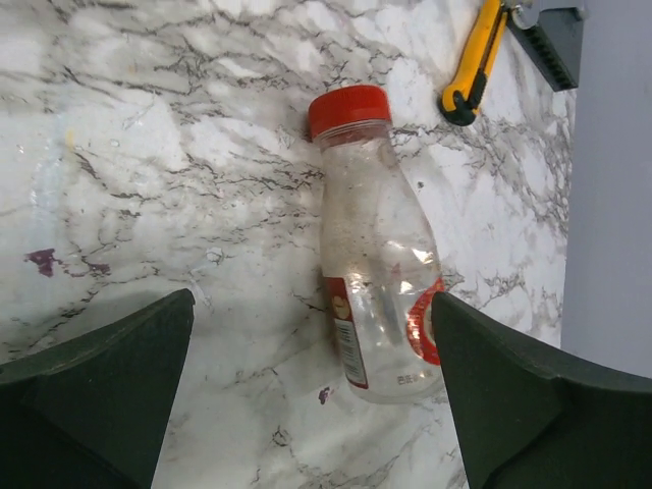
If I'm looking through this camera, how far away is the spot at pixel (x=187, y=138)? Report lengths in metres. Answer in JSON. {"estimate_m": 0.163}
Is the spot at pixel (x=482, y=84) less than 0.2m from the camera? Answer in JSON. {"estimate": false}
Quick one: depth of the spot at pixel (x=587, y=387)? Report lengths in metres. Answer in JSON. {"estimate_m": 0.061}
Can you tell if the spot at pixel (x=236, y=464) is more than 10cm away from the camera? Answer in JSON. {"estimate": true}
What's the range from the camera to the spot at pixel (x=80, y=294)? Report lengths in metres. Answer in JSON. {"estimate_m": 0.138}
